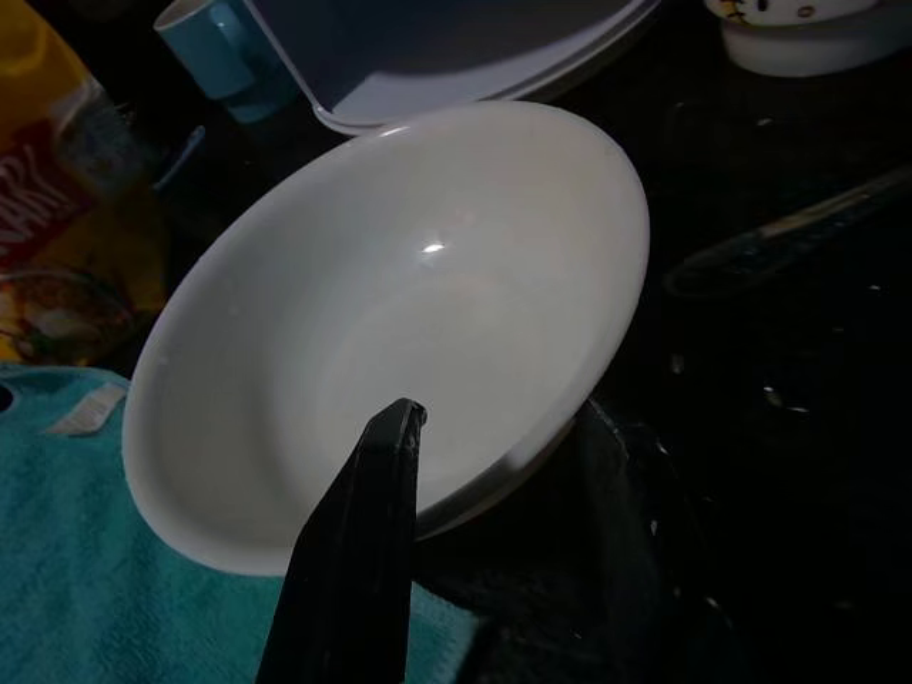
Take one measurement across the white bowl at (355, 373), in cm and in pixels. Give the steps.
True size ≈ 14.5 cm
Edge pixels: (199, 562), (572, 114)
Size in the image = √((572 − 199)² + (562 − 114)²) = 583 px
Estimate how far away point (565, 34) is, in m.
0.267
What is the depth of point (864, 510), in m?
0.122
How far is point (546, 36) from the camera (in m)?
0.274
